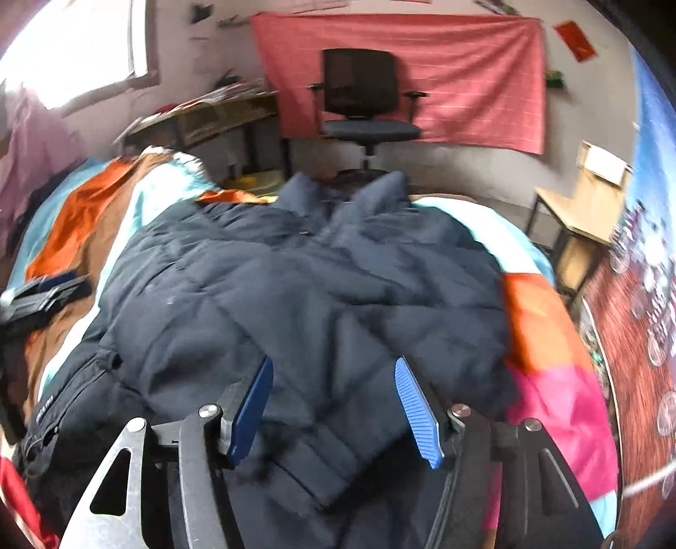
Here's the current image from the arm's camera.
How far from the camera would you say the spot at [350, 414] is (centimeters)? 15.2 centimeters
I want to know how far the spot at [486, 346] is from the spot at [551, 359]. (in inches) 5.2 inches
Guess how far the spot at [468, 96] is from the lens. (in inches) 44.6 inches
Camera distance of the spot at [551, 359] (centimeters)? 20.7 centimeters
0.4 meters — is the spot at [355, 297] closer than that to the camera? yes
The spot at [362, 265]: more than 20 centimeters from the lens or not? yes
